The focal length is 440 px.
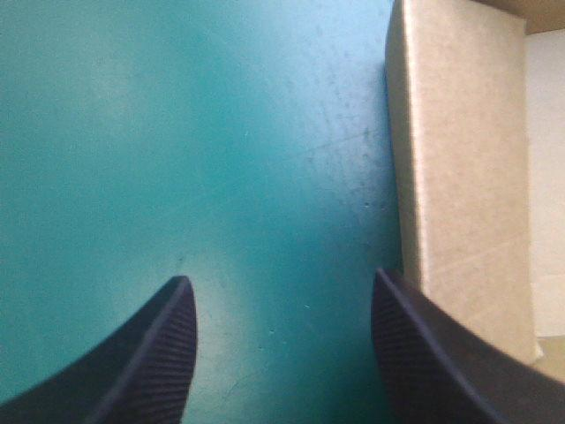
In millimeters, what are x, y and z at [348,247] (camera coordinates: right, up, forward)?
(46, -38, 287)

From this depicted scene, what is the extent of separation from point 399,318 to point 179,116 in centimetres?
24.1

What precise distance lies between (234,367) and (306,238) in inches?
4.00

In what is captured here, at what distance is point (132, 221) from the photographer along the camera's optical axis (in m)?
0.311

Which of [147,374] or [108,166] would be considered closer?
[147,374]

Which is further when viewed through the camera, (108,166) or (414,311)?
(108,166)

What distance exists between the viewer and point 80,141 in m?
0.316

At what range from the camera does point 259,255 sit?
29.7 cm

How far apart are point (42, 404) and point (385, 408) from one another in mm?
267

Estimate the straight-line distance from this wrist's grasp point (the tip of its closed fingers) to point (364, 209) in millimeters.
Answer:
174

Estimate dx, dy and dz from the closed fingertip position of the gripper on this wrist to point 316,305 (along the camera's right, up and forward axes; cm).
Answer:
(2.3, -4.5, 17.1)

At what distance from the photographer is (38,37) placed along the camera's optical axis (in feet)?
1.047

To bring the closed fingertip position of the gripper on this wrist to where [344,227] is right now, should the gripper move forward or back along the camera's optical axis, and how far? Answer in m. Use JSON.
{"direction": "forward", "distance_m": 0.167}

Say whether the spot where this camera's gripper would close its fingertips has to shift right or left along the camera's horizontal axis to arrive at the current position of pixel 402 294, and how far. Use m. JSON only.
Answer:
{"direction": "right", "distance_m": 0.027}

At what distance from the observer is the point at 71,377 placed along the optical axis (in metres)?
0.071

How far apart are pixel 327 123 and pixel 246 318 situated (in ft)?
0.468

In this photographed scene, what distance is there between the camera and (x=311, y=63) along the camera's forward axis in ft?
0.936

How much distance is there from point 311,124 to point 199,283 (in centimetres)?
13.4

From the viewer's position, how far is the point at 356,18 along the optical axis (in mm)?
279

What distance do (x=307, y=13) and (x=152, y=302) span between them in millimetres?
236

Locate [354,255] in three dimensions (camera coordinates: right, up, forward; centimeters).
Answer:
(5.0, -4.3, 28.7)

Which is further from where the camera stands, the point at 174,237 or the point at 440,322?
the point at 174,237

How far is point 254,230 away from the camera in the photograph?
0.297m

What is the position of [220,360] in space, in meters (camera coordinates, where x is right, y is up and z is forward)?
(-0.040, -0.117, 0.301)

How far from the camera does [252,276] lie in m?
0.298
